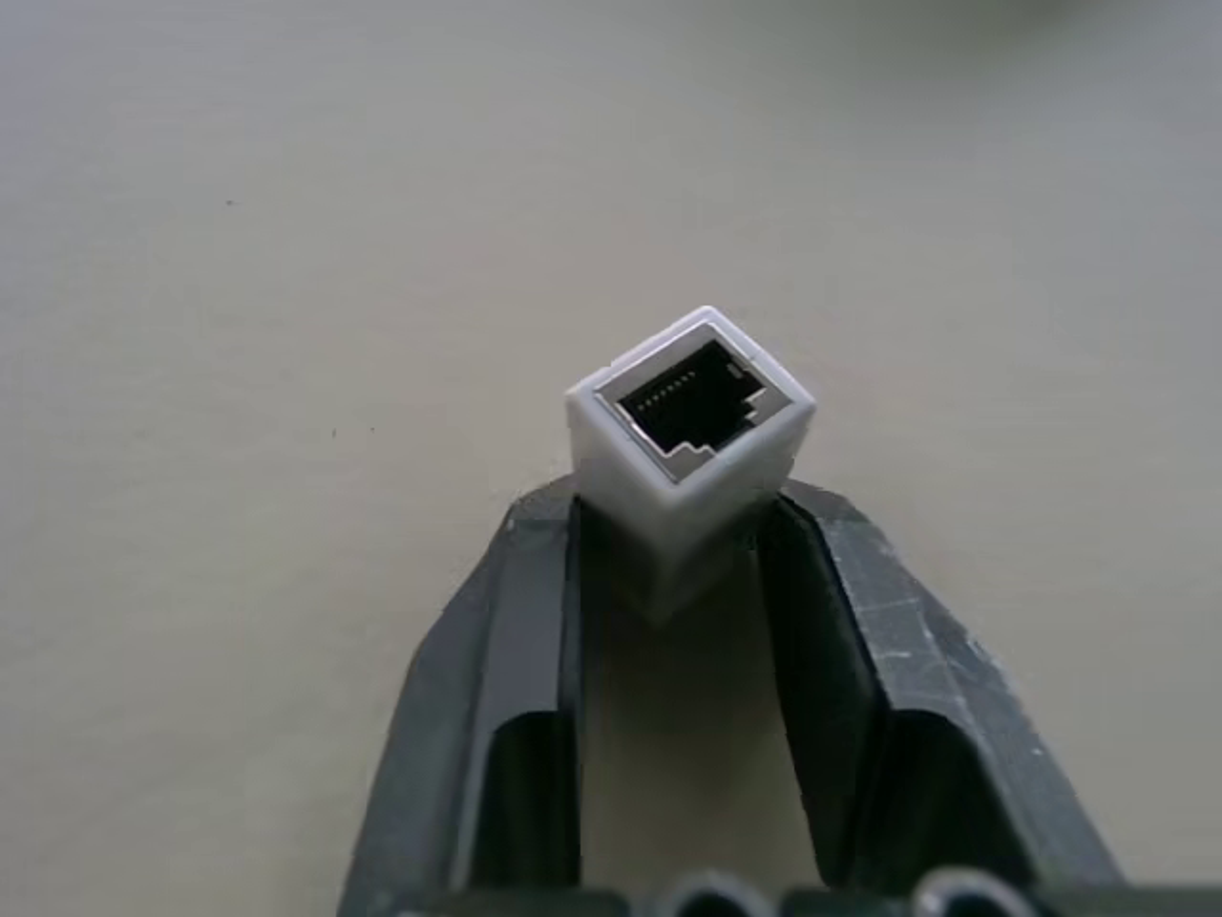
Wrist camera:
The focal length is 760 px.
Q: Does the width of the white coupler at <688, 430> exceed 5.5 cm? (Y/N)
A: N
